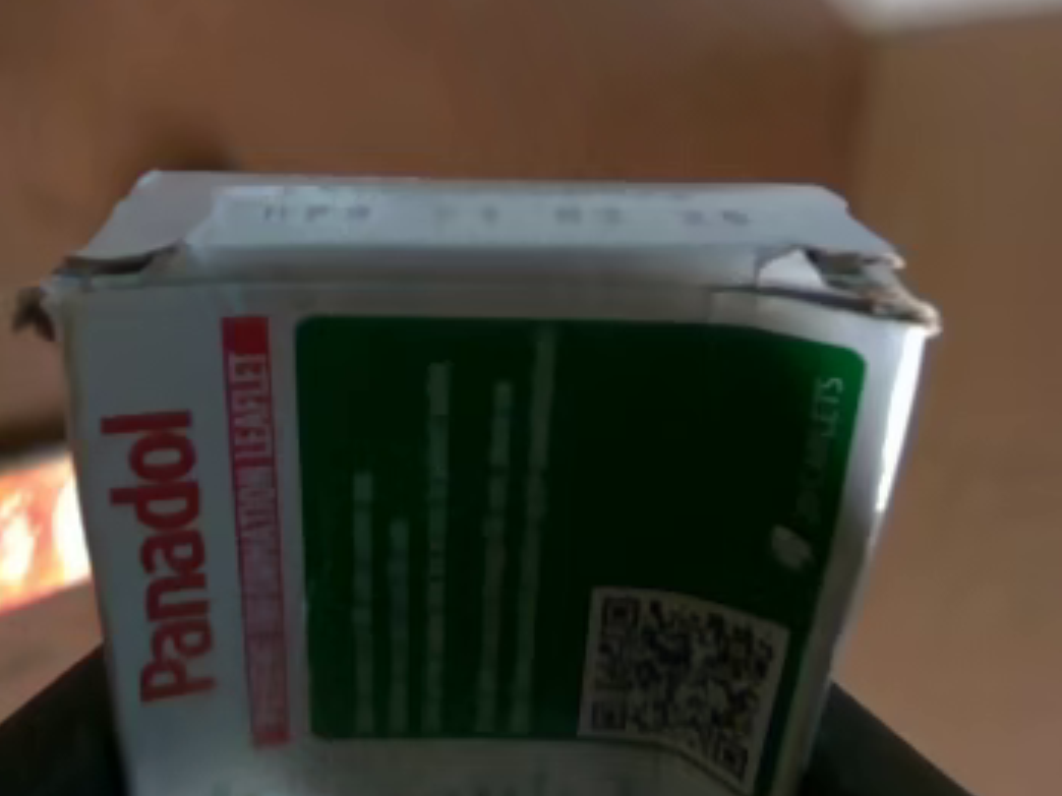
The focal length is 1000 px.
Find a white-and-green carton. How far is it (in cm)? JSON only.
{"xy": [486, 416], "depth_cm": 6.1}
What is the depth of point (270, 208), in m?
0.063
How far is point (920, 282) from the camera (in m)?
0.937
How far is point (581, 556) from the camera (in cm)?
6.5
